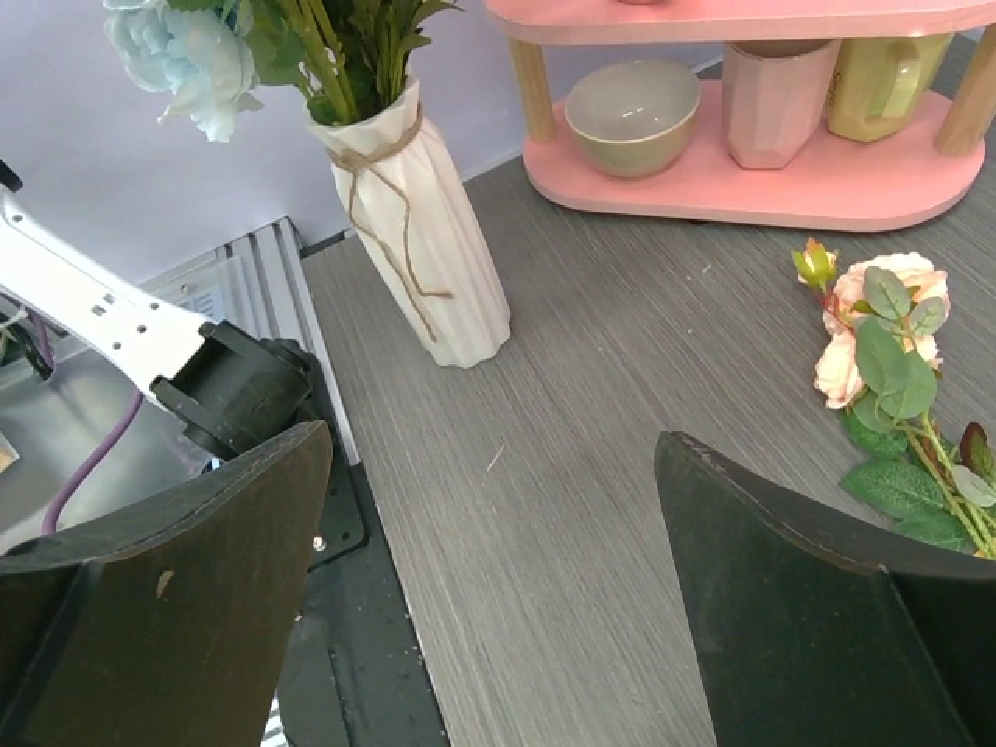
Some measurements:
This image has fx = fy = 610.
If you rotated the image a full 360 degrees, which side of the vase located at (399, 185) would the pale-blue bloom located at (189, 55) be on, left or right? Left.
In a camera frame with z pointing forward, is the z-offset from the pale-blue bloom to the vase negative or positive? Positive.
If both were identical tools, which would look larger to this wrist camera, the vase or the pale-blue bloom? The pale-blue bloom.
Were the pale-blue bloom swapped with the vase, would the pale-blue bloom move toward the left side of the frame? No.
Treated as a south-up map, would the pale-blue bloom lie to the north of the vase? No.
